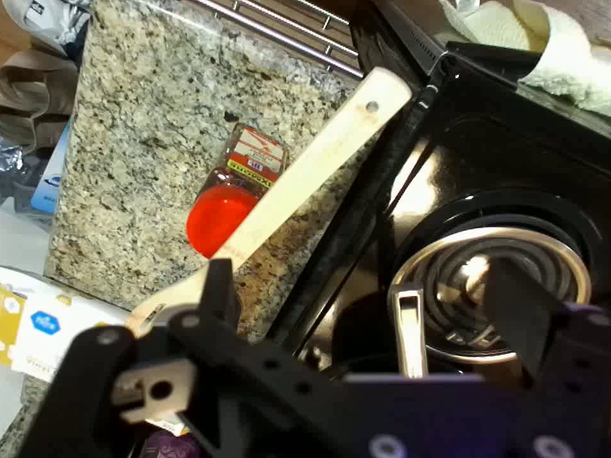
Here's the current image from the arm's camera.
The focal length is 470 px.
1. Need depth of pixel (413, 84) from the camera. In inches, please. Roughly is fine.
~17 in
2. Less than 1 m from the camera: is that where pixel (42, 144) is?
yes
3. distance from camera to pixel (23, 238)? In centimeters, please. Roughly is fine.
~92 cm
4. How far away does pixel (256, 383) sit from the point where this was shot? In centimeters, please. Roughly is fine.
~9 cm
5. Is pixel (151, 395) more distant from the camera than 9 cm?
yes
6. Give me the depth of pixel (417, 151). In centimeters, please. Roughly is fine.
~39 cm
